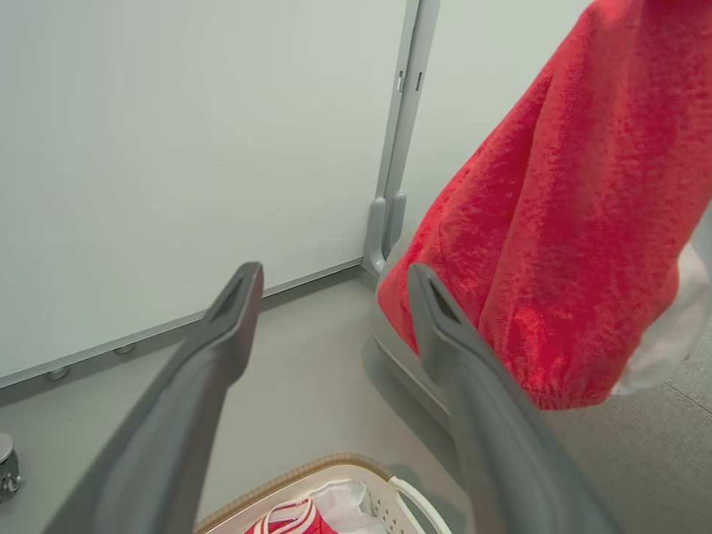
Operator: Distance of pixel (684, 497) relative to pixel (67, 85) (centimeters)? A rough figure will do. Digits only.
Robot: 75
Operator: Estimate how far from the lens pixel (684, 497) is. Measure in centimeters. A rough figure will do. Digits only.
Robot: 33
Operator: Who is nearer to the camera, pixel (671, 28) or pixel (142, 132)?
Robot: pixel (671, 28)
